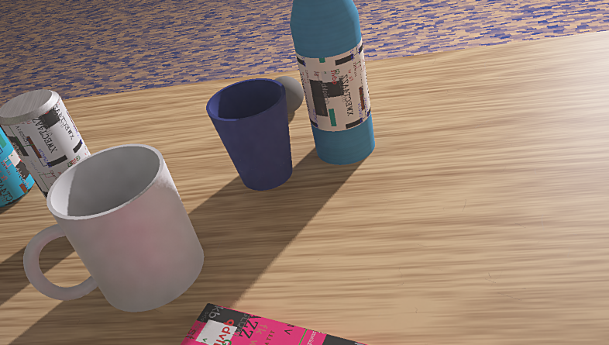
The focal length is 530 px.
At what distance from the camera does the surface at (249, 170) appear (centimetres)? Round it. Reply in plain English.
The camera sees the surface at (249, 170) at a depth of 49 centimetres.
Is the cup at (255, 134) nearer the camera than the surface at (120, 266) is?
no
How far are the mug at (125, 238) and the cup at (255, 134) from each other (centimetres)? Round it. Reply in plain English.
The real-world distance between the mug at (125, 238) and the cup at (255, 134) is approximately 14 centimetres.
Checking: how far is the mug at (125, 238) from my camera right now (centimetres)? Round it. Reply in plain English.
Looking through the camera, the mug at (125, 238) is about 37 centimetres away.
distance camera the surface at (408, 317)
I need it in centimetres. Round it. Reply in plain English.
From the lens, the surface at (408, 317) is about 37 centimetres away.
